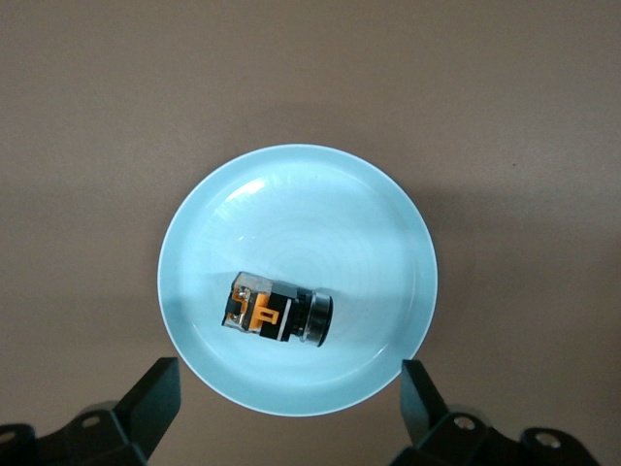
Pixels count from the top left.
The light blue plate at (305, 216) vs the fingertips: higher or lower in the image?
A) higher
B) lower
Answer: A)
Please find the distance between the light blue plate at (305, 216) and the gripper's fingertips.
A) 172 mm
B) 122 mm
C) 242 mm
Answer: B)
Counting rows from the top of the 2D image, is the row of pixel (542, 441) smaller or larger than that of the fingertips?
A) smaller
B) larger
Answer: B)
